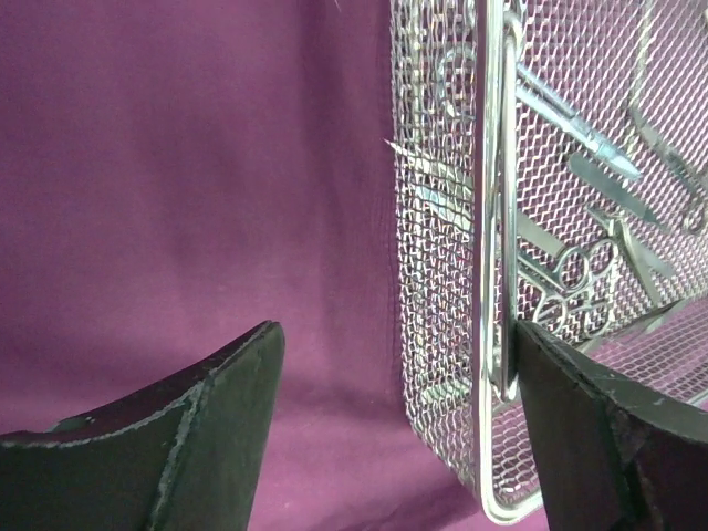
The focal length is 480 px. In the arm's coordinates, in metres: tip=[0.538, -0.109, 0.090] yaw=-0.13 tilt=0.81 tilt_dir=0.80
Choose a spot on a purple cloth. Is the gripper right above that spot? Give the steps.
Purple cloth: pixel (158, 179)
Going straight down, the gripper lands at: (320, 282)
Error right in the picture: about -0.056 m
Error up in the picture: about 0.044 m
Picture right, in the arm's axes = (cos(yaw), sin(yaw)) = (cos(-0.13), sin(-0.13)) = (0.992, -0.130)
Picture up, in the arm's axes = (-sin(yaw), cos(yaw)) = (0.130, 0.992)
Move = error right * picture right + error up * picture up = -0.056 * (0.992, -0.130) + 0.044 * (0.130, 0.992) = (-0.050, 0.051) m
Goal = tip + move = (0.538, -0.109) + (-0.050, 0.051) = (0.488, -0.058) m
Length of the move = sqrt((-0.050)^2 + 0.051^2) = 0.071 m
Lined up (within 0.02 m)? 0.071 >= 0.02, so no
